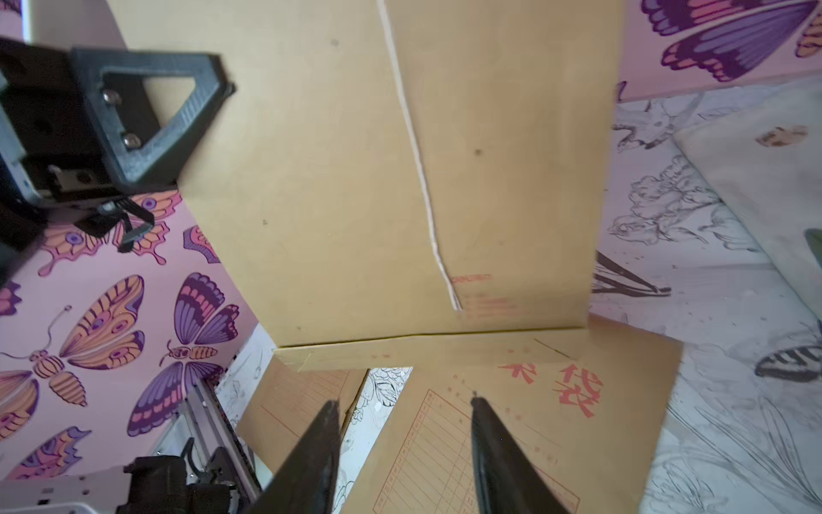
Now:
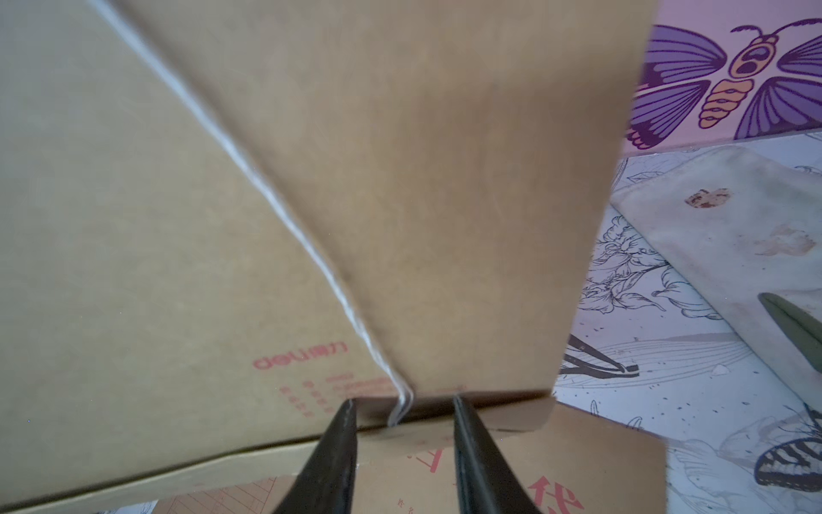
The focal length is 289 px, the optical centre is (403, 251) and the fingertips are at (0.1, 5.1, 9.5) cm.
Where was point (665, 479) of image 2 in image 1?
[676, 370]
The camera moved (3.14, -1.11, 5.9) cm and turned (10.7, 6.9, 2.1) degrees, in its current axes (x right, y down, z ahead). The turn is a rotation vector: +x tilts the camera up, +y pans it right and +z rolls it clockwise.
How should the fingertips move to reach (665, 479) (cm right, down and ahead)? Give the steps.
Same point in image 1: (676, 370)
Lens distortion: small
Without the rotation = (676, 370) rotated by (-10.7, -6.9, -2.1) degrees = (642, 413)
Shift in y = 413 - 479 = -66 px
Pixels from centre = 413 - 251 = 162 px
Depth = (focal length * move down - pixels from centre * move ahead) / shift = (289 * (-1.11) - 162 * 5.9) / (-66) = (-320.79 - 955.8) / (-66) = -1276.59 / (-66) = 19.3 cm
Right of the camera ~ 17.5 cm
Down from the camera ~ 14.2 cm
From the fingertips = (right, down, depth) - fingertips = (17.5, 14.2, 19.3) - (0.1, 5.1, 9.5) = (17.4, 9.1, 9.8) cm
Between the fingers? no
